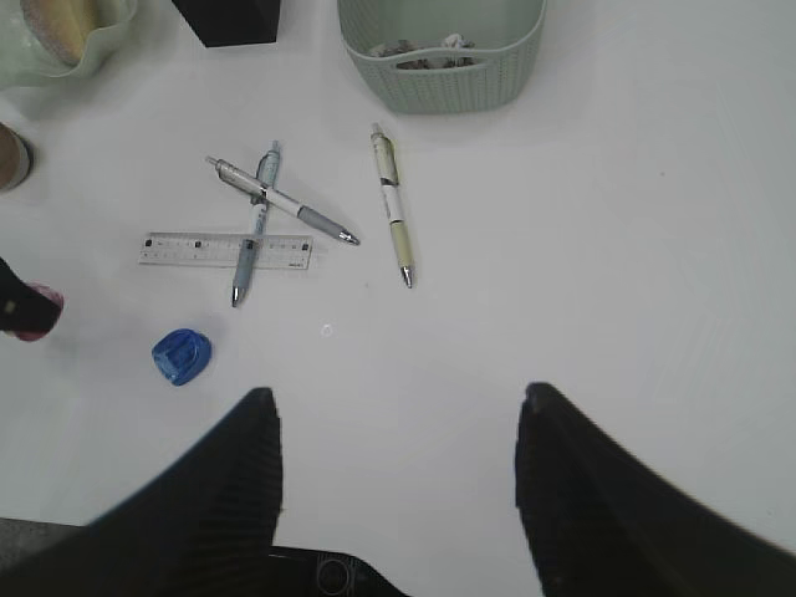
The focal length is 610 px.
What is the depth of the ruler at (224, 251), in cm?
53.4
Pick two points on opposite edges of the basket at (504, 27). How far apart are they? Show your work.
Actual span ≈ 13.3 cm
Edges: (351, 56), (535, 56)
Span in the image = 535 - 351 = 184 px
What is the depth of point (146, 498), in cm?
8.0
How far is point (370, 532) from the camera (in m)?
0.429
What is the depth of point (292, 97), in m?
0.552
